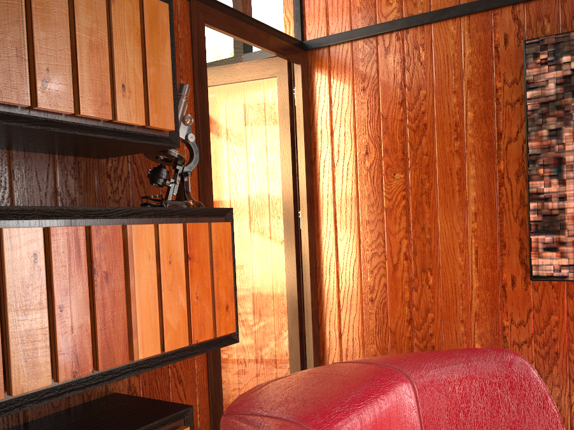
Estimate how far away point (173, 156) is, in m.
1.482
